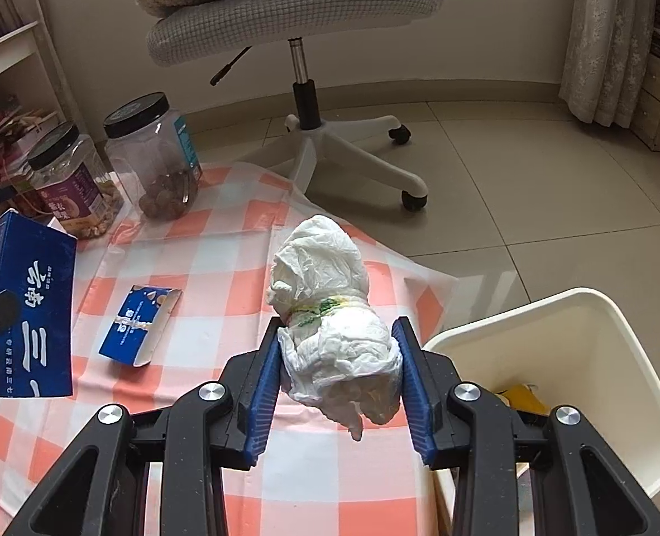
Q: At what distance from the camera does the spot at pixel 390,159 appear? A rough figure will do.
A: 92cm
Q: At what distance from the camera does the spot at pixel 411,46 appear? A rough figure will do.
A: 101cm
Q: At what distance from the camera does the spot at pixel 259,244 appear? A rough figure will do.
A: 38cm
Q: At what distance from the camera does the spot at pixel 280,113 appear? A rough figure will do.
A: 120cm
Q: At what distance from the camera does the spot at pixel 414,379 appear? A rough figure will do.
A: 9cm
Q: At what distance from the camera does the spot at pixel 61,110 appear? A rough figure will do.
A: 96cm
Q: Distance, the spot at pixel 390,159 to the spot at pixel 414,379? A rough figure will do.
A: 91cm
